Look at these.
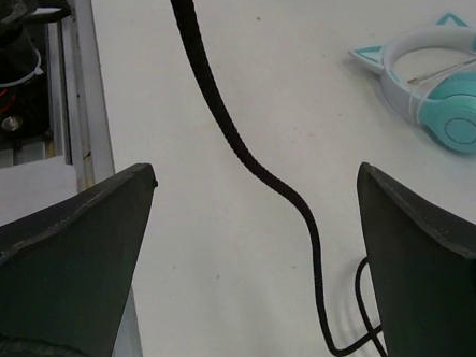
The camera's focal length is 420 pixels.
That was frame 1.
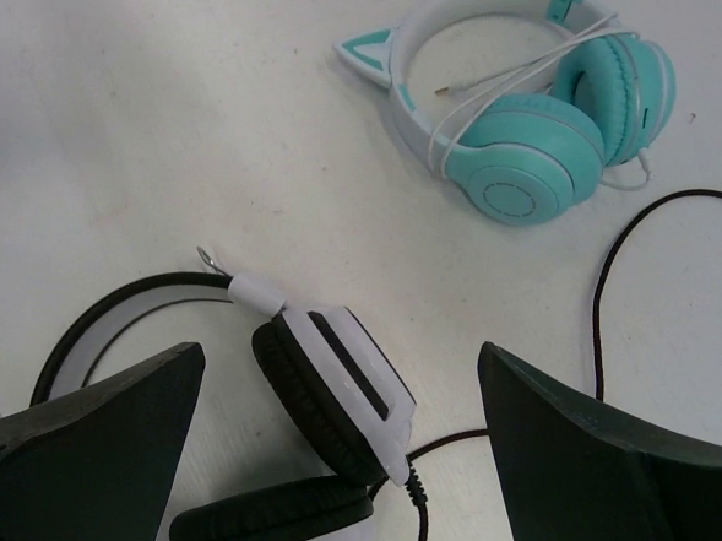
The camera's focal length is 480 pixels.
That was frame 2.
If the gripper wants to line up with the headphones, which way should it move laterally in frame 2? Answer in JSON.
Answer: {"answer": "right"}
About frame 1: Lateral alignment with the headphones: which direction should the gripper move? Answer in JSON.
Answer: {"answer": "right"}
